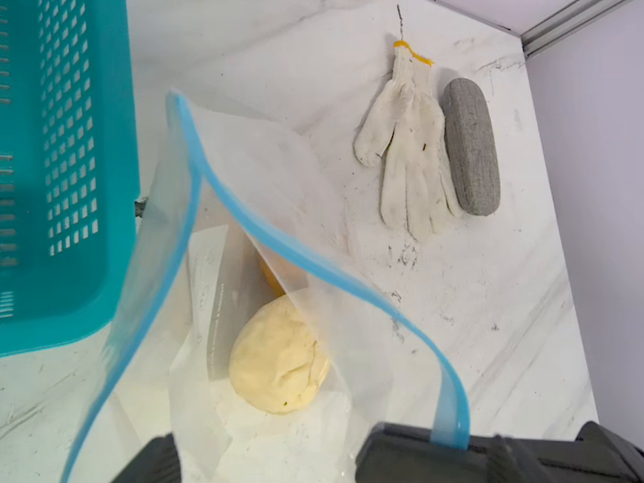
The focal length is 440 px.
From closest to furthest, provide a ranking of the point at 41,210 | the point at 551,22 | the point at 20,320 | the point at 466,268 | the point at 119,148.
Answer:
the point at 20,320 → the point at 119,148 → the point at 41,210 → the point at 466,268 → the point at 551,22

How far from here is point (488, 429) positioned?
1.627ft

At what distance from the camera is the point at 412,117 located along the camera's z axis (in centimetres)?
49.3

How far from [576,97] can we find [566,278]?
27.4 cm

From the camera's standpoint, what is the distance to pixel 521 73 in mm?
670

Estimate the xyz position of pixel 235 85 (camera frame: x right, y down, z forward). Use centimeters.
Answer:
(-7.6, -13.1, 39.1)

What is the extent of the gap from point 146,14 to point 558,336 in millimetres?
601

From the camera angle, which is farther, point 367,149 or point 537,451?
point 367,149

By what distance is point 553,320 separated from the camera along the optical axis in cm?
60.1

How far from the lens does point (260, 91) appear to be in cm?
40.4

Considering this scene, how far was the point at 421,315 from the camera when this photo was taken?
470 mm

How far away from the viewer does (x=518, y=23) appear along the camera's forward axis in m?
0.697

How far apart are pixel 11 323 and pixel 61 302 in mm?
28

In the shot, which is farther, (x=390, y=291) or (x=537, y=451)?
(x=390, y=291)

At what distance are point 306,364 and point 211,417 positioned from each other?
0.270ft

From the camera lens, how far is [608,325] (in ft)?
2.166

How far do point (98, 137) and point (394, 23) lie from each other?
407mm

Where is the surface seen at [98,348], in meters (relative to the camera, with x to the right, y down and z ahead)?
(-0.147, 0.065, 0.305)

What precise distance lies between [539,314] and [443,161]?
0.791ft

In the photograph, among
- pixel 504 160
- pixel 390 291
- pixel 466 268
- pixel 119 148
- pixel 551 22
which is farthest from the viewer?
pixel 551 22

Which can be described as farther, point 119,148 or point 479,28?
point 479,28

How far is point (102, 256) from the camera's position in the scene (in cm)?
22.4

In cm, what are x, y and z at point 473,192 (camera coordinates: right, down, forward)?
(17.7, -5.5, 50.7)
